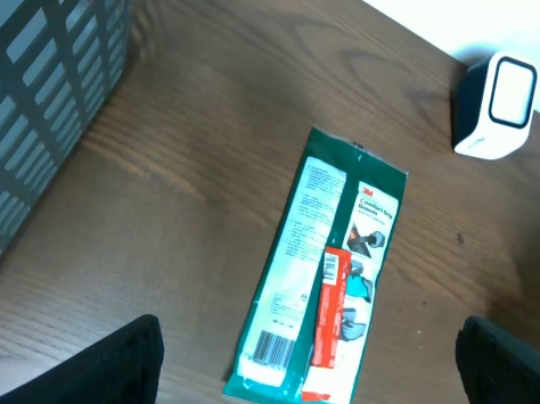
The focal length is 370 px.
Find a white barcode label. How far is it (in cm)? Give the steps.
Pixel: (275, 346)
Opposite edges: (256, 345), (289, 356)
Size in the image = sqrt((289 - 256)^2 + (356 - 345)^2) = 35 px
Real size ≈ 3.6 cm
Depth = focal length * real size / size in the image = 370 * 3.6 / 35 = 38.1 cm
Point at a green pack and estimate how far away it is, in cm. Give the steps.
Pixel: (348, 188)
Opposite edges: (266, 260), (374, 294)
Size in the image = sqrt((374 - 266)^2 + (294 - 260)^2) = 113 px
Real size ≈ 12.8 cm
Depth = focal length * real size / size in the image = 370 * 12.8 / 113 = 41.9 cm
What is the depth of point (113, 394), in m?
0.08
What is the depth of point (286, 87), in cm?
44.2
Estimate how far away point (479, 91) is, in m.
0.48
